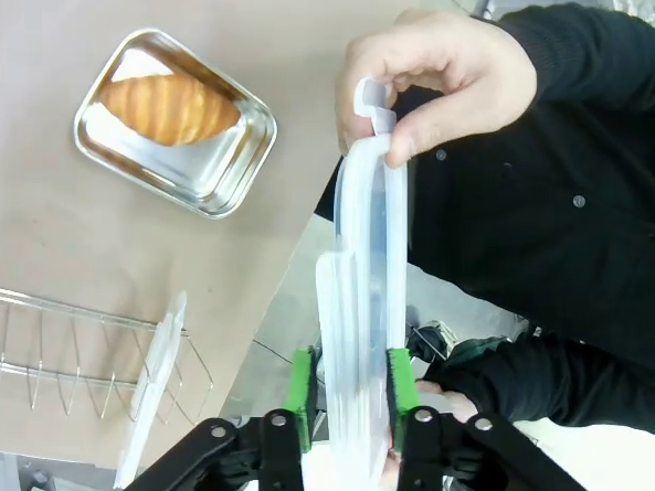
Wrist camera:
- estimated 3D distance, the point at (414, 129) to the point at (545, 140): 0.304 metres
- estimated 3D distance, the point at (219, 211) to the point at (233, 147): 0.081 metres
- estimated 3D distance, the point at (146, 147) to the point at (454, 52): 0.316 metres
